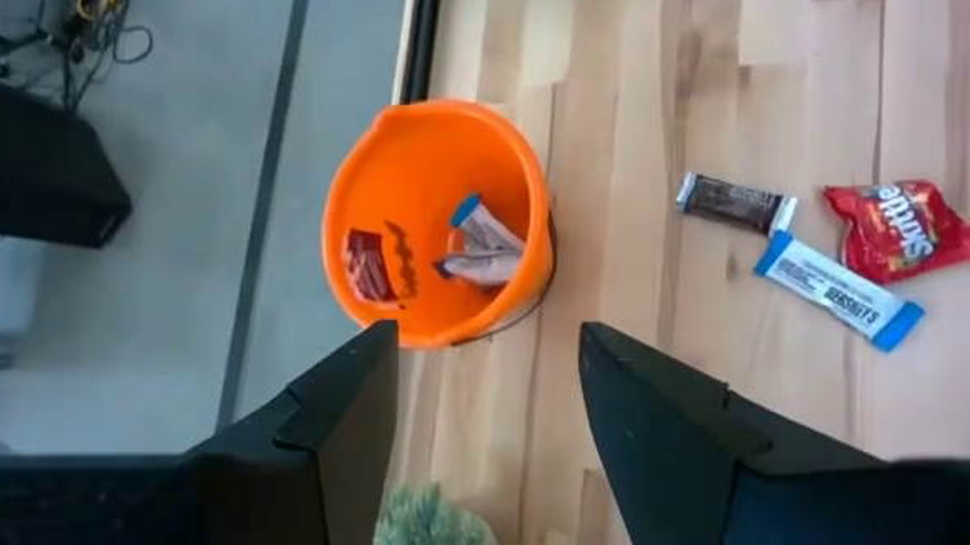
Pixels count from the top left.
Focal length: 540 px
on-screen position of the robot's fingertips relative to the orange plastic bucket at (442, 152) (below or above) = below
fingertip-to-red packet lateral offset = right 27.6 cm
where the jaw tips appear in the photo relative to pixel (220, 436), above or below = above
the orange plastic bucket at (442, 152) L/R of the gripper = left
